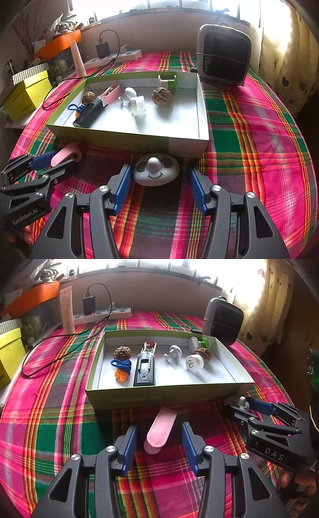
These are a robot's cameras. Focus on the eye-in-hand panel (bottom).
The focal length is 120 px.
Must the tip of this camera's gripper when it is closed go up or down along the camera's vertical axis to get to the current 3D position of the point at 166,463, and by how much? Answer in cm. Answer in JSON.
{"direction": "down", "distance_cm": 3.4}

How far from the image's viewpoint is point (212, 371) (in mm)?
210

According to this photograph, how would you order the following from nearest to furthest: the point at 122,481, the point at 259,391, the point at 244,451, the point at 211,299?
1. the point at 122,481
2. the point at 244,451
3. the point at 259,391
4. the point at 211,299

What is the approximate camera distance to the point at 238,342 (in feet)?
1.292

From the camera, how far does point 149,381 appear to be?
141mm

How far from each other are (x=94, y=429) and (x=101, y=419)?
14 millimetres

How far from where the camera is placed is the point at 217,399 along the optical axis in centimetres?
16.8

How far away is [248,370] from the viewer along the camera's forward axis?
24.8 centimetres

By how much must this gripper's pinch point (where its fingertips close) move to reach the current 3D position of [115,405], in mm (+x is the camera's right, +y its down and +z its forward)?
(-48, -22, 0)

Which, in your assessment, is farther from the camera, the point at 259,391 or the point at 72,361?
the point at 259,391

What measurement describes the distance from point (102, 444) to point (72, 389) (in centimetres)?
9.7

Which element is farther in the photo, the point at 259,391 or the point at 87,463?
the point at 259,391

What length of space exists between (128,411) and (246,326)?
845mm

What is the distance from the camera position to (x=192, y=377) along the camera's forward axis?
0.190 meters

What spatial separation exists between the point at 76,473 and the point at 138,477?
6.4cm

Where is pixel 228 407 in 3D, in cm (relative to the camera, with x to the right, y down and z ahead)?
(9.0, 1.8, 14.1)

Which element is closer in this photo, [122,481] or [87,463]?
[87,463]

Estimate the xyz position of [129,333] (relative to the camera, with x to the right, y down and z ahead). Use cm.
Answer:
(-5.6, -11.4, 20.4)

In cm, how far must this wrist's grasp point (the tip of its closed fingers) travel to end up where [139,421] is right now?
2.2

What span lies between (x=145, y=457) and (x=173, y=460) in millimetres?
28

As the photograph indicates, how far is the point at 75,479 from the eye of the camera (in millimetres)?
43

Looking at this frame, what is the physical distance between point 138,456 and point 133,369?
12.5 cm

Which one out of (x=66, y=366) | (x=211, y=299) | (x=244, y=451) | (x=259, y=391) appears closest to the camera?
(x=244, y=451)

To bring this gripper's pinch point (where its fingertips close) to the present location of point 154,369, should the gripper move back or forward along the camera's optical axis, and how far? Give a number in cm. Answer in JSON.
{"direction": "forward", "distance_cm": 3.9}

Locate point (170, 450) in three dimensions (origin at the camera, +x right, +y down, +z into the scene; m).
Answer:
(0.012, 0.058, 0.116)

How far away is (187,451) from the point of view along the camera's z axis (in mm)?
90

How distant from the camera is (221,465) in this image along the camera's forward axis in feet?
0.190
